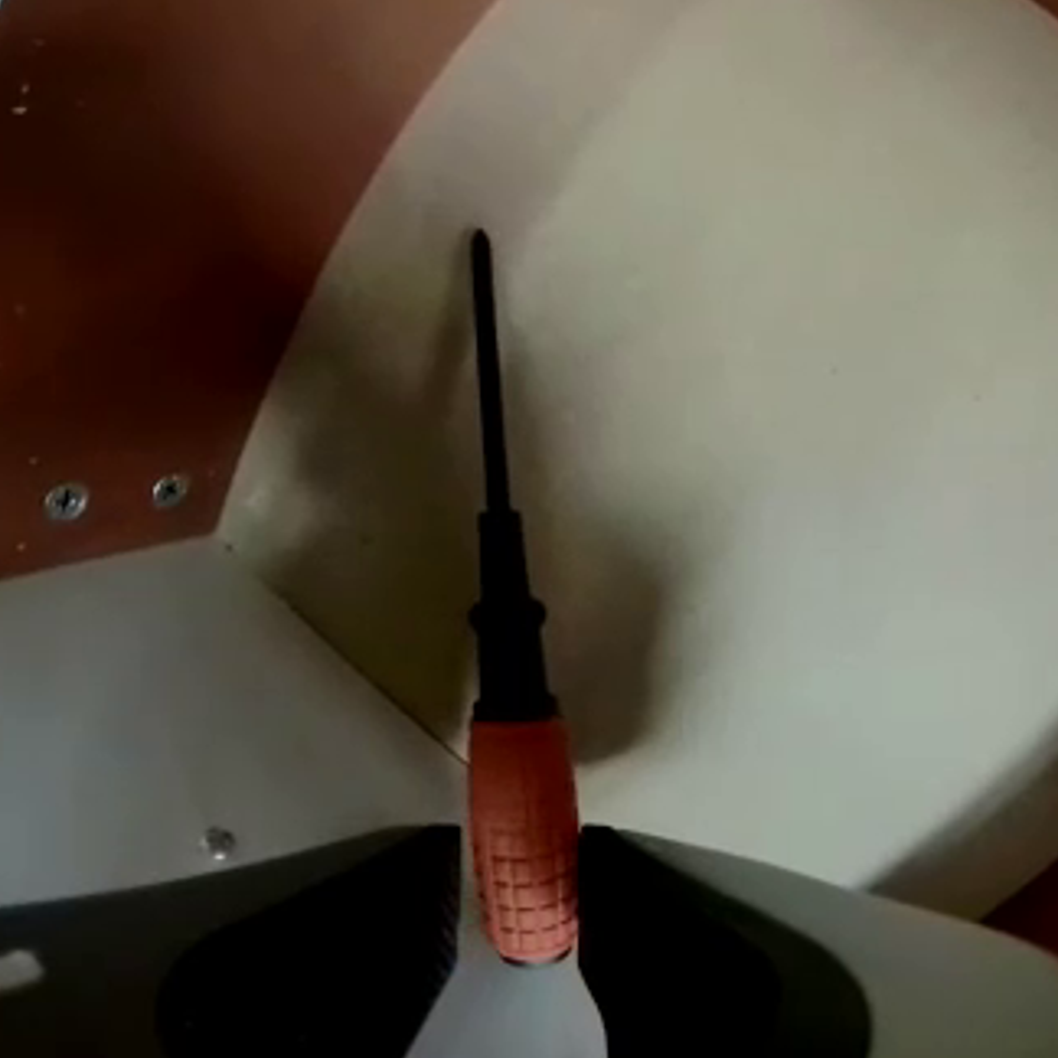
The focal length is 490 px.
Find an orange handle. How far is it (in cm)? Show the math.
Position in the image: (520, 788)
Edges: (471, 840), (576, 840)
Size in the image = 576 - 471 = 105 px
Physical size ≈ 2.2 cm
Distance = focal length · physical size / size in the image = 490 · 2.2 / 105 = 10.3 cm
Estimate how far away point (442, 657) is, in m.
0.13
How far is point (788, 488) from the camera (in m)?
0.09
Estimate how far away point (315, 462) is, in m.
0.13
